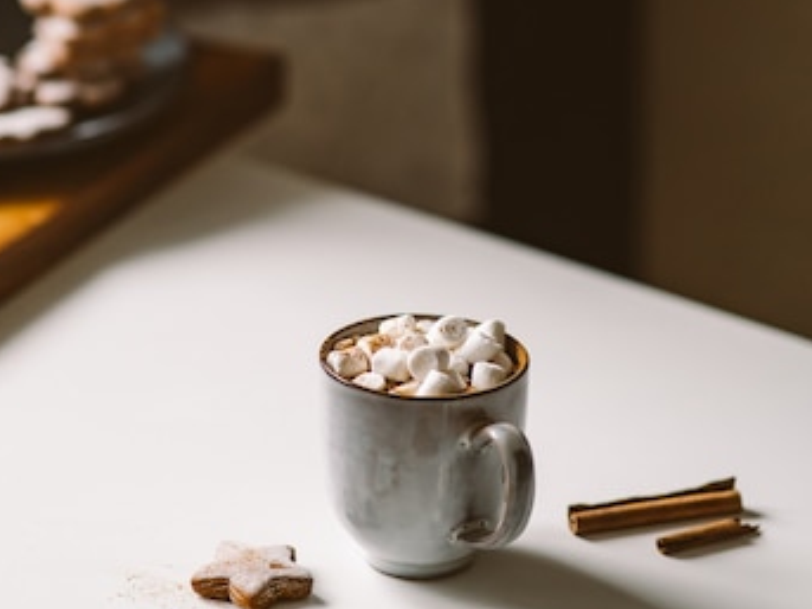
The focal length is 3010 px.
Verify: width of the cinnamon stick located at (654,508) > 0.09 feet? Write 1 for yes and 0 for no. 0
What does the white ceramic mug measure across? 0.3 feet
